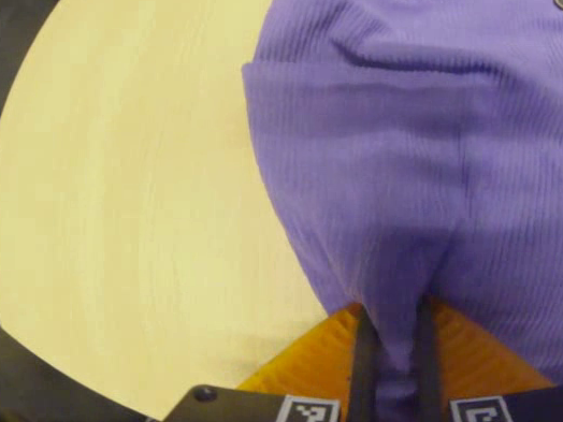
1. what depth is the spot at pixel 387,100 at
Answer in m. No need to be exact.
0.13m
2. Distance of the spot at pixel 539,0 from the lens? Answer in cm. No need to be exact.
12cm
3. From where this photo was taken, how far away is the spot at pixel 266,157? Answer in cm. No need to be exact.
15cm
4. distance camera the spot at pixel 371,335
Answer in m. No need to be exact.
0.12m
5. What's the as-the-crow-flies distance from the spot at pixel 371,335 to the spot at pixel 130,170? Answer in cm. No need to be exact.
17cm
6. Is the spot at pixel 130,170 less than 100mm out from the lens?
no
